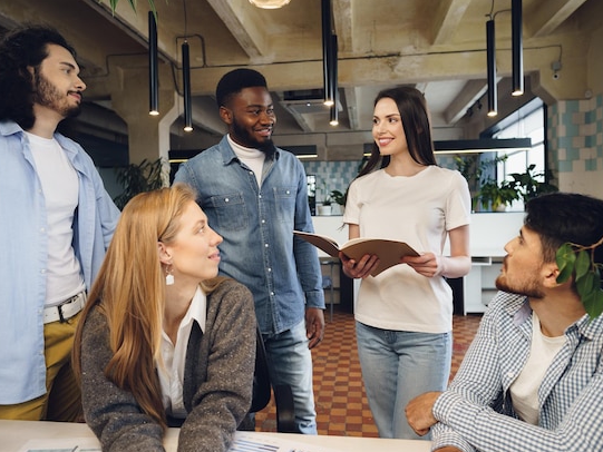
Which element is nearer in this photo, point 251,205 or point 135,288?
point 135,288

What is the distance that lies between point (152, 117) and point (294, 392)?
16.3 ft

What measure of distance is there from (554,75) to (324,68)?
3674mm

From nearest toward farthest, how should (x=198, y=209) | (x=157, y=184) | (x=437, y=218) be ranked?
(x=198, y=209)
(x=437, y=218)
(x=157, y=184)

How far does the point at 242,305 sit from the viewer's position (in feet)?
4.40

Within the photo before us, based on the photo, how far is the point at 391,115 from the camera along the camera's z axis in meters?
1.67

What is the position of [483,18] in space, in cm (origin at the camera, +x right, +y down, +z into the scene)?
(208, -239, 542)

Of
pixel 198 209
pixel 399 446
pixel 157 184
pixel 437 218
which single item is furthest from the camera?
pixel 157 184

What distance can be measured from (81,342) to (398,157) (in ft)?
3.91

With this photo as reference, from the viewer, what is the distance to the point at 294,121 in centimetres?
1091

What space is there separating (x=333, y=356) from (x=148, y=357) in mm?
3377

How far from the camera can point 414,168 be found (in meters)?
1.71

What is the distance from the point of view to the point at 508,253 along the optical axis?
48.7 inches

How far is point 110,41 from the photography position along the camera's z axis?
5764mm

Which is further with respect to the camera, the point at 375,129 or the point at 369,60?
the point at 369,60

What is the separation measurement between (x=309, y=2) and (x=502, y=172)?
6559mm

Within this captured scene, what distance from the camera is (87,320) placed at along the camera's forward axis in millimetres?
1256

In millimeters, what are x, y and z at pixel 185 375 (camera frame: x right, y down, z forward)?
(-317, 410, 1292)

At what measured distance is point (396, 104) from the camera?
65.6 inches

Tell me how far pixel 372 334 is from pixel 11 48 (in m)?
1.53

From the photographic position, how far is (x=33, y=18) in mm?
4565

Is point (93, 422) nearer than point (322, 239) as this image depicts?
Yes

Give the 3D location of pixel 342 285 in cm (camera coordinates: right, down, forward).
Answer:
(56, 81, 641)
